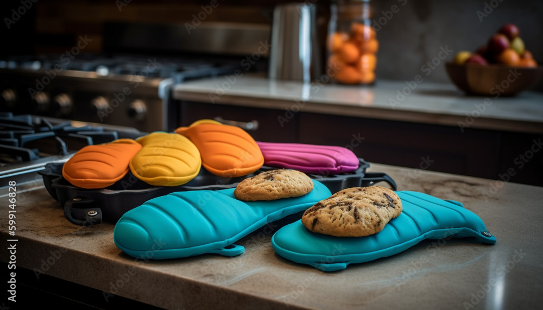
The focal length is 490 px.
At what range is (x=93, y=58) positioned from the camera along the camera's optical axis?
8.24 ft

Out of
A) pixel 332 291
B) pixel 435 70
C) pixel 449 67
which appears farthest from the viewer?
pixel 435 70

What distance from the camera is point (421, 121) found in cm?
153

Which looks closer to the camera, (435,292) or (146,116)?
(435,292)

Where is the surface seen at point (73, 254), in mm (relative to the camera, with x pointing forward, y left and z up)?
(587, 236, -118)

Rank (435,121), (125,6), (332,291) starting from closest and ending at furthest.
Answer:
(332,291), (435,121), (125,6)

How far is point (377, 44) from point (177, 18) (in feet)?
3.74

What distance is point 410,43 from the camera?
2264 mm

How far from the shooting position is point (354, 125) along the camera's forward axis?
1.64 m

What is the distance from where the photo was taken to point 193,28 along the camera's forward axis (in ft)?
8.44

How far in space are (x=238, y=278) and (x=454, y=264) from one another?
0.84 ft

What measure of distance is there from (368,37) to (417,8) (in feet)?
1.17

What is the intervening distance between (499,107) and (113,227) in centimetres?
133

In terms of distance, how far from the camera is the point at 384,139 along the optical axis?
5.26ft

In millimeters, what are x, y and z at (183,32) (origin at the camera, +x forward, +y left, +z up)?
(2604, 463, 648)

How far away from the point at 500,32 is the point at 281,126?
0.91 metres

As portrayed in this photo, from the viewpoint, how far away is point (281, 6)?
7.09ft

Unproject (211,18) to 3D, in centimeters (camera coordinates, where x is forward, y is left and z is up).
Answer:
(263, 32, 73)

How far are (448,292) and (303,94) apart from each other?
1343 mm

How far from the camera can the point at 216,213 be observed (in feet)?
1.91

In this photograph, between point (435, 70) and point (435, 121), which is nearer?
point (435, 121)

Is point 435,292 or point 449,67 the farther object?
point 449,67

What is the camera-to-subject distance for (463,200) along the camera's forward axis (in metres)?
0.83
